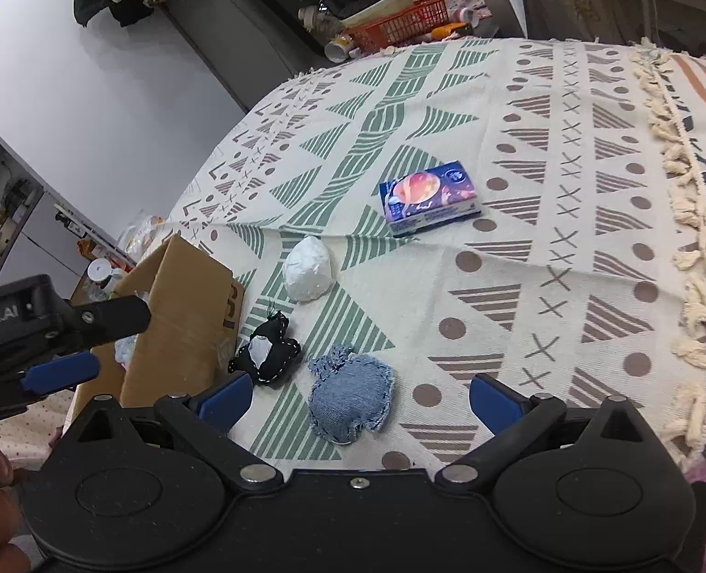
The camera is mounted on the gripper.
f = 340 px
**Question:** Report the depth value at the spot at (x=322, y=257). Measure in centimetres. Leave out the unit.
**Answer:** 26.8

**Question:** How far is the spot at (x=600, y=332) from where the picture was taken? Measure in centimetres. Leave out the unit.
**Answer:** 15.9

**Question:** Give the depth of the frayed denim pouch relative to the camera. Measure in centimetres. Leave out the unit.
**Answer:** 20.2

